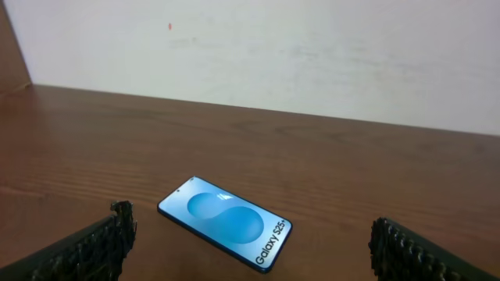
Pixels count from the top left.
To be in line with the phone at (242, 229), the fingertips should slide 1.1 cm to the left.
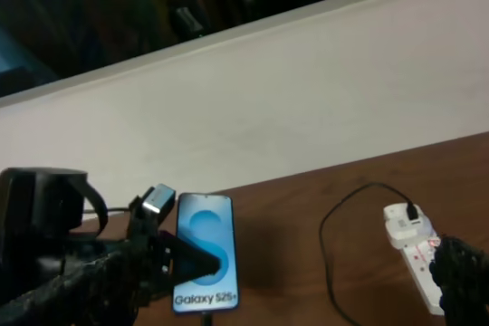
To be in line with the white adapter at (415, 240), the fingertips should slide 21.5 cm to the right.
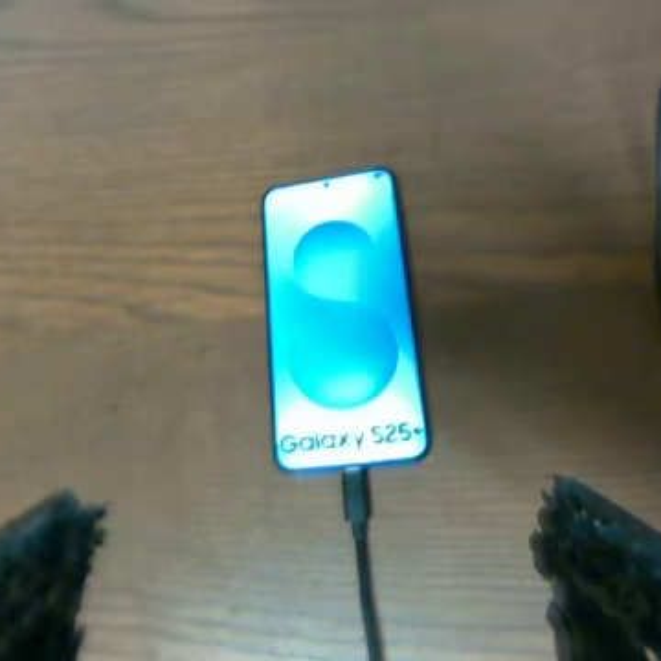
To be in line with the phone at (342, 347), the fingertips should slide 1.8 cm to the right.
